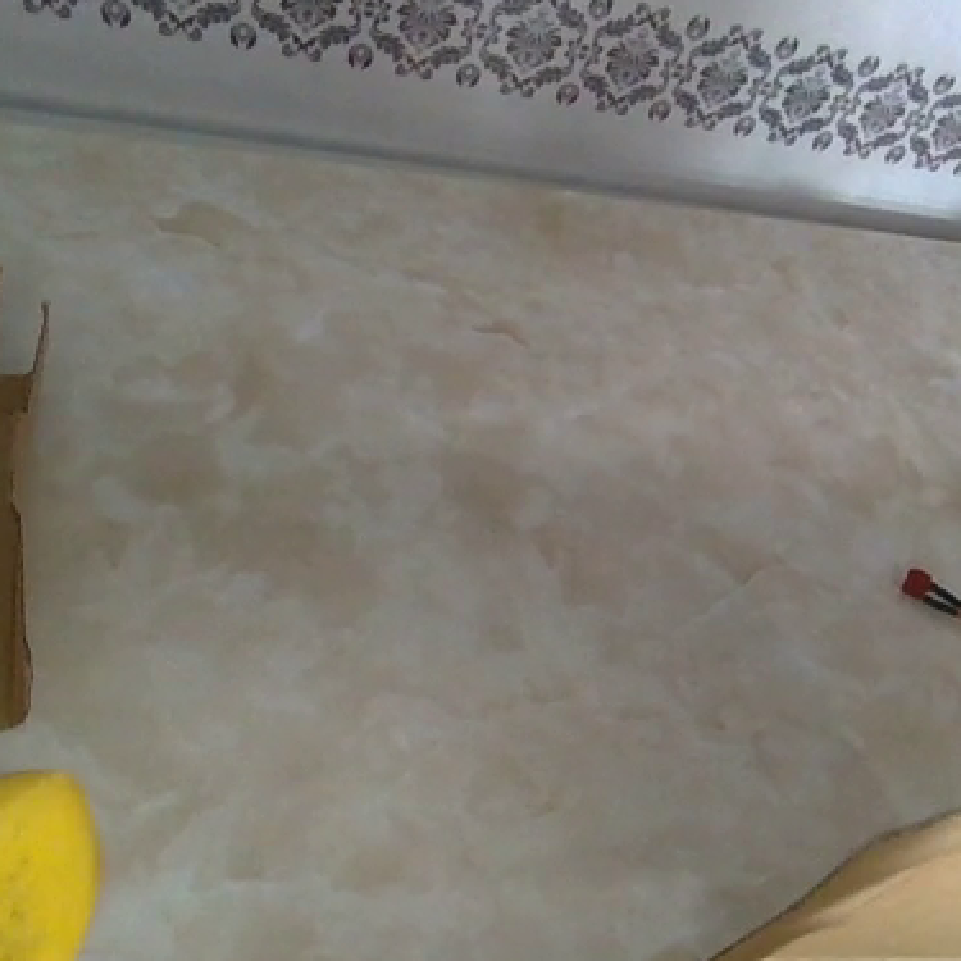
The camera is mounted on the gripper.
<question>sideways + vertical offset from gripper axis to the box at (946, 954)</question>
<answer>Right by 11.8cm, down by 22.5cm.</answer>
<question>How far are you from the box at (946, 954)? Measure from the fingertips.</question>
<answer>Around 30.2cm.</answer>
